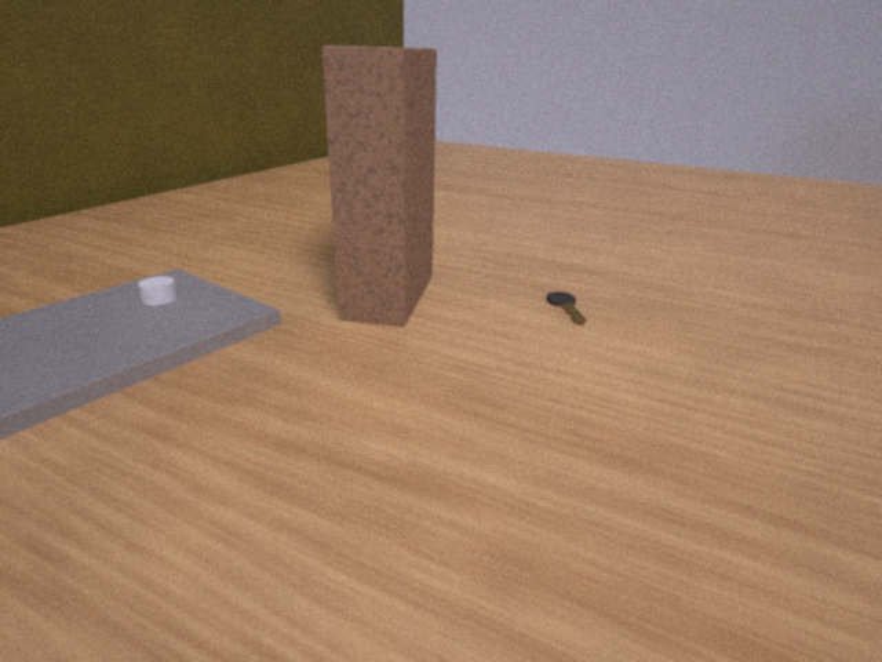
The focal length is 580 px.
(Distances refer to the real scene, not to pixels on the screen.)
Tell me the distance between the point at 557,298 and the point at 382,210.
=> about 13.6 cm
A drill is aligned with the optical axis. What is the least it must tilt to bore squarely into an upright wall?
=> about 26 deg
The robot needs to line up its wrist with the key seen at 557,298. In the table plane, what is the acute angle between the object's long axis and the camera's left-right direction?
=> about 82 deg
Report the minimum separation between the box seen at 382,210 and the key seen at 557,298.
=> about 8.3 cm
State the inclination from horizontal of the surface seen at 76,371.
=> about 0 deg
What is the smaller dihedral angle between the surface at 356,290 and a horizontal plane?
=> about 90 deg
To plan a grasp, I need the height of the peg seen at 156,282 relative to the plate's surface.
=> about 1.1 cm
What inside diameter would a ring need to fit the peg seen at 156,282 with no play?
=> about 2.0 cm
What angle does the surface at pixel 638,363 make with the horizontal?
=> about 0 deg
